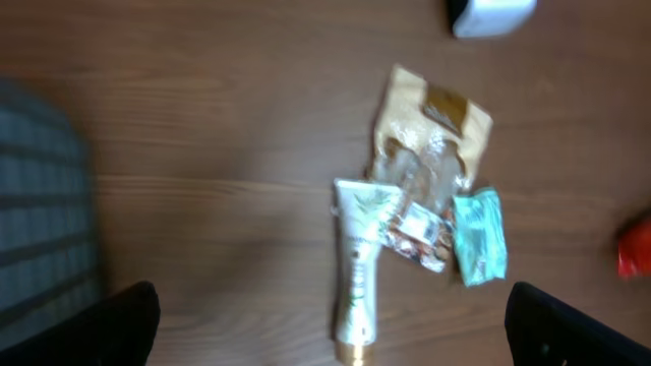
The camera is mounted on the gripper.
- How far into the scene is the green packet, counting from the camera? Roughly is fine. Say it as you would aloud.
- seventeen inches
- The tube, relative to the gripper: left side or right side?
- right
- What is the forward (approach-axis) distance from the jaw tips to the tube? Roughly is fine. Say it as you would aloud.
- eleven inches
